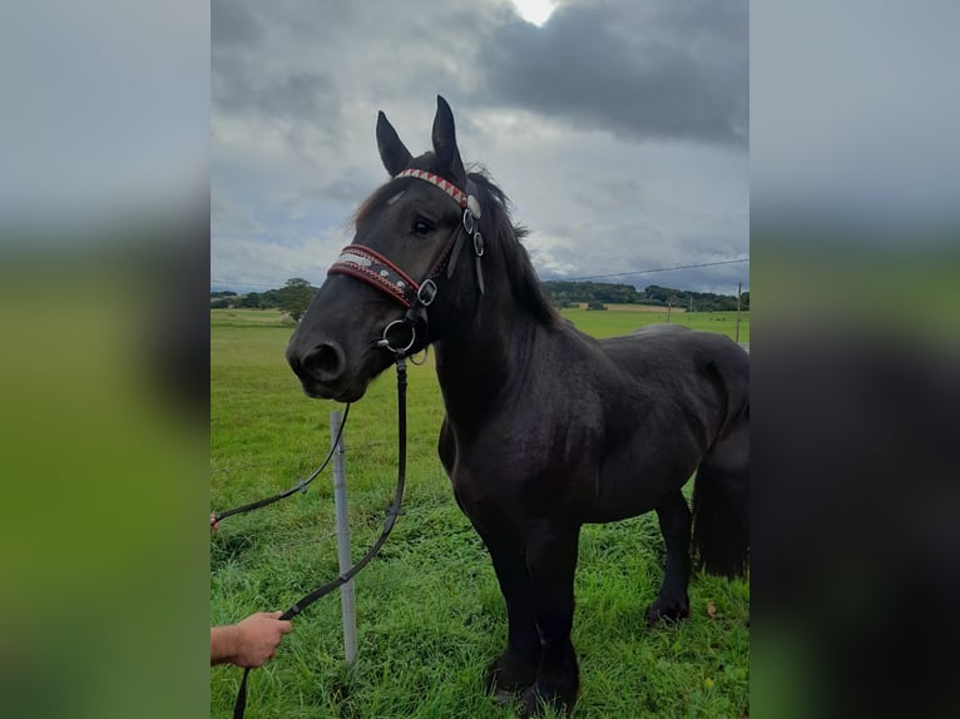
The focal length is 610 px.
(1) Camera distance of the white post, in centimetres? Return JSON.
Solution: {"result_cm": 196}
